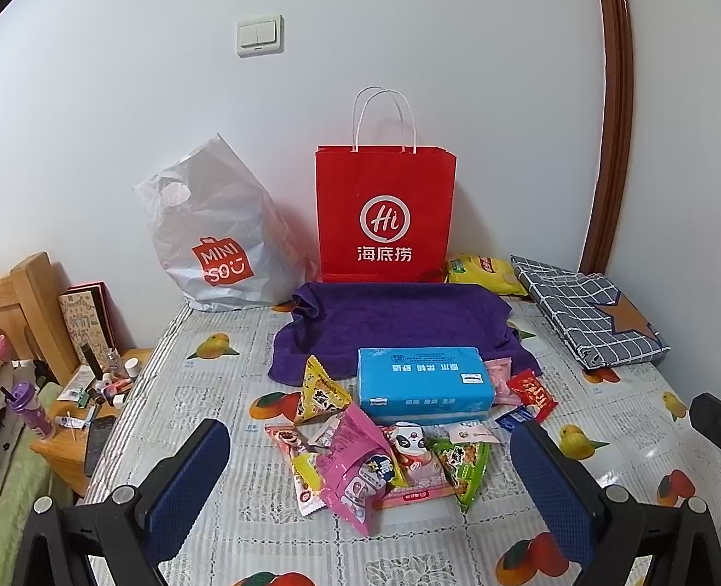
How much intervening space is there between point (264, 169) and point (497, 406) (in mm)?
586

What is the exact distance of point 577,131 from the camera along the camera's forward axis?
60.9 cm

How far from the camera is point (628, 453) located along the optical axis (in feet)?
0.97

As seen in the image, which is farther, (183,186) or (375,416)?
(183,186)

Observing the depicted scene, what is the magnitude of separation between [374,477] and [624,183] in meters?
0.84

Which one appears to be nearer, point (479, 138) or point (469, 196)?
point (479, 138)

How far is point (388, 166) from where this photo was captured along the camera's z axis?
51.7cm

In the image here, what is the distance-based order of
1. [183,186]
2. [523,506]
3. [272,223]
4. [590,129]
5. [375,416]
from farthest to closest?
1. [590,129]
2. [272,223]
3. [183,186]
4. [375,416]
5. [523,506]

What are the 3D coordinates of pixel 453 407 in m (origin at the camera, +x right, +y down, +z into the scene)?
(0.105, 0.128, 0.354)

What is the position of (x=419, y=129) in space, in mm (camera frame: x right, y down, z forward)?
(113, -329, 610)

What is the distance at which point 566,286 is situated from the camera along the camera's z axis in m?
0.66

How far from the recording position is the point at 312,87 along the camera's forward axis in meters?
0.55

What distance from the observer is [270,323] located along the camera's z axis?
1.840ft

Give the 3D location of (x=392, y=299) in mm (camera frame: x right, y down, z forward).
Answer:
(58, 12, 612)

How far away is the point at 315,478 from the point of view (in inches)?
11.11

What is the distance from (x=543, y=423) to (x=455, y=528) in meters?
0.19

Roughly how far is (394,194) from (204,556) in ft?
1.83

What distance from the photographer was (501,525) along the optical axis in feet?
0.82

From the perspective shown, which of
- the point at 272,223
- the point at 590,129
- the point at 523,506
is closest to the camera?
the point at 523,506

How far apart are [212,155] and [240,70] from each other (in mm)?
252

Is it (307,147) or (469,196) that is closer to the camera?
(307,147)

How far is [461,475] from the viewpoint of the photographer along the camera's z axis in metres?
0.28

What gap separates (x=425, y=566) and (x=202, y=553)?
210 mm
